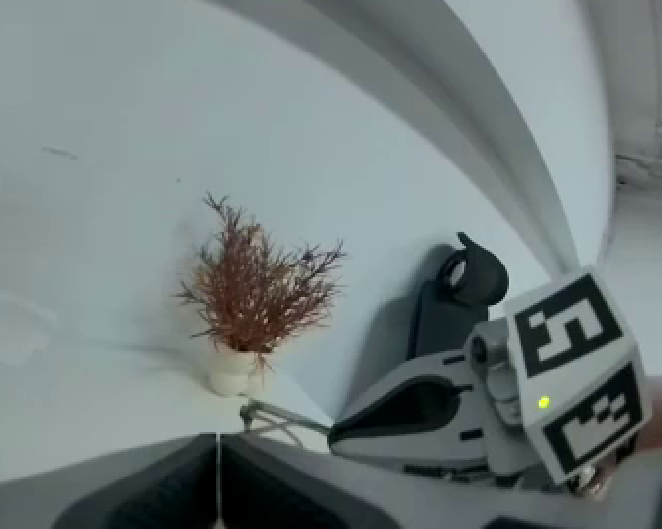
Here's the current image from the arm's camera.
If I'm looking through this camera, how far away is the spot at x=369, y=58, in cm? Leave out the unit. 56
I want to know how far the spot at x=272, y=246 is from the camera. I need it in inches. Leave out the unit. 20
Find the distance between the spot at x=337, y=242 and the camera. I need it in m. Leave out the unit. 0.62
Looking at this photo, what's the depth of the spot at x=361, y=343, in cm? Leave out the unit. 77
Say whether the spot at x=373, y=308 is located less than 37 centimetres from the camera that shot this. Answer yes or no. No.
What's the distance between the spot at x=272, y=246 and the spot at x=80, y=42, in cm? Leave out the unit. 43
